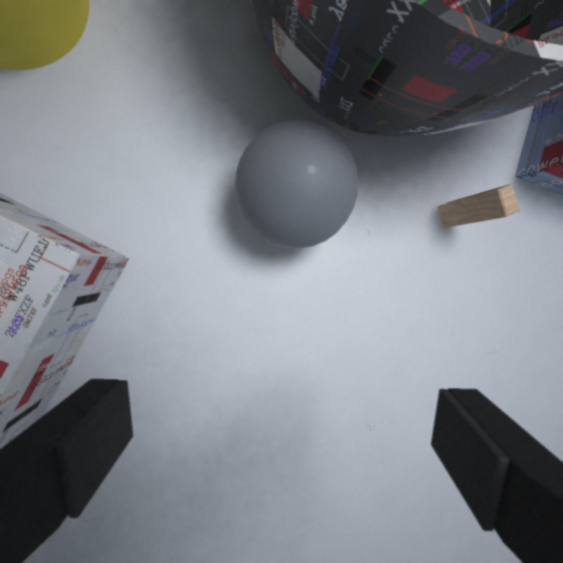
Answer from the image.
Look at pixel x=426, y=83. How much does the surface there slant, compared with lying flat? 86 degrees
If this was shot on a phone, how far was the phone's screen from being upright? 80 degrees
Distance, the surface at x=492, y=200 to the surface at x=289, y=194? 123 mm
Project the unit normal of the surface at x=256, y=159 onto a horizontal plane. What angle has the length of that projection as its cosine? 42 degrees
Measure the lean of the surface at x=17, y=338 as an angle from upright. 90 degrees
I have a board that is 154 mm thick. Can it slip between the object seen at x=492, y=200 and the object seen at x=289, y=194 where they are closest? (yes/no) no
